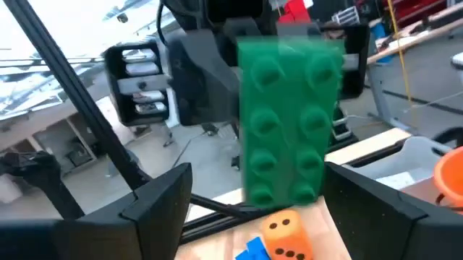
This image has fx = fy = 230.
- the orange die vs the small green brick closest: The small green brick
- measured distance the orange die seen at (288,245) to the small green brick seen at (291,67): 44.0 centimetres
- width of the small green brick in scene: 3.4 centimetres
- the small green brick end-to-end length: 7.0 centimetres
